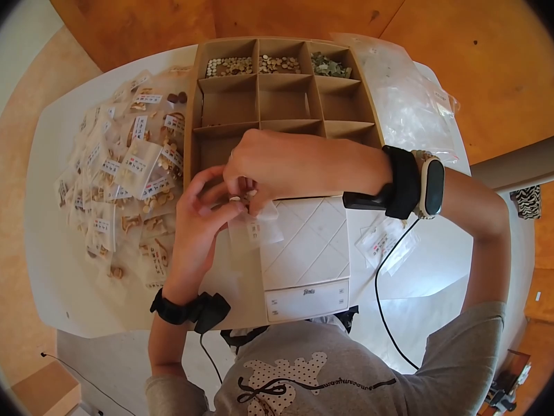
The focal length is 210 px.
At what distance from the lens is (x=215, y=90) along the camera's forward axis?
0.315m

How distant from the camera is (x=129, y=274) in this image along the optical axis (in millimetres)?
272

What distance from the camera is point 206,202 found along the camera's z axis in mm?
245

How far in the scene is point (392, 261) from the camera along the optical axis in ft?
1.097

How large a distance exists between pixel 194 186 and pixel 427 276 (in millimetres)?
459

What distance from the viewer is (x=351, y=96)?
1.105 ft

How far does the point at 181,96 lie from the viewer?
306 millimetres

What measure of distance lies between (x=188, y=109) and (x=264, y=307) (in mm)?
306

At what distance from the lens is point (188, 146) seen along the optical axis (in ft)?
0.846

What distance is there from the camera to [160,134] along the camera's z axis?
0.256 m

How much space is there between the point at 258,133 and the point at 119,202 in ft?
0.729

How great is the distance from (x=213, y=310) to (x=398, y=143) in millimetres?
415

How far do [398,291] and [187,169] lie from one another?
414mm

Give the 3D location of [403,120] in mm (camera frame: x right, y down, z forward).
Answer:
(240, -164, 326)

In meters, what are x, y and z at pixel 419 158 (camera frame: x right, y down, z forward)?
(0.116, -0.040, 0.141)

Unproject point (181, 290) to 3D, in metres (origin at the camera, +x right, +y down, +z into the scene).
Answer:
(-0.104, 0.090, 0.204)

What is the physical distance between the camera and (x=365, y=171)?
0.498ft

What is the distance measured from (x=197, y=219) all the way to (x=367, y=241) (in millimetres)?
268
